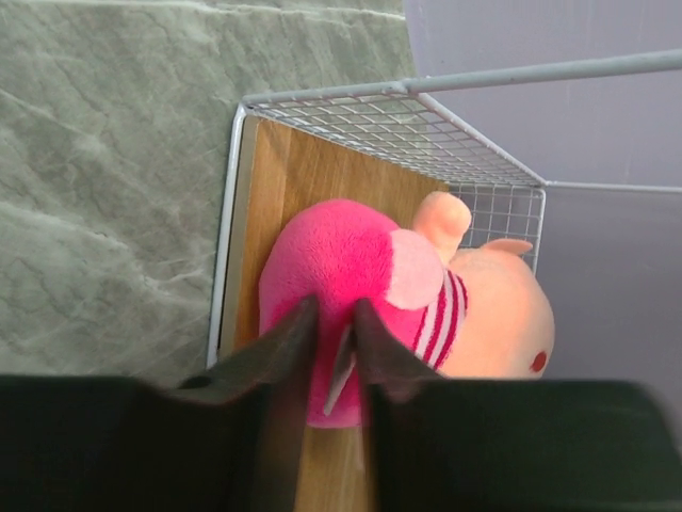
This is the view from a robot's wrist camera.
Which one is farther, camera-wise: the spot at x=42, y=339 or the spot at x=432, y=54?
the spot at x=432, y=54
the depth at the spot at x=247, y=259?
approximately 17.7 cm
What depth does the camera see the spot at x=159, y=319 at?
approximately 16.1 cm
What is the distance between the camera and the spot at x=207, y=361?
approximately 18.1 cm
